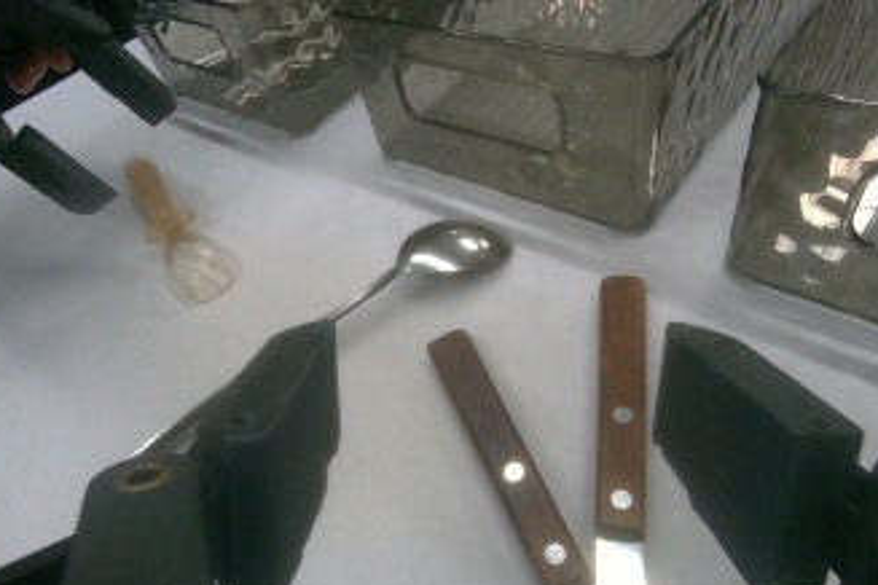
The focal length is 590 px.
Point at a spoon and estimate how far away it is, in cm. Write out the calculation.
Location: (197, 272)
Edges: (156, 242), (193, 214)
Span in the image = sqrt((193 - 156)^2 + (242 - 214)^2) = 46 px
Actual span ≈ 2.3 cm
Distance from the camera = focal length * actual span / span in the image = 590 * 2.3 / 46 = 29.5 cm
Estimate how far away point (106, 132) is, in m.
0.39
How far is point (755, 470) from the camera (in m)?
0.07
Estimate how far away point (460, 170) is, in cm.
28.0
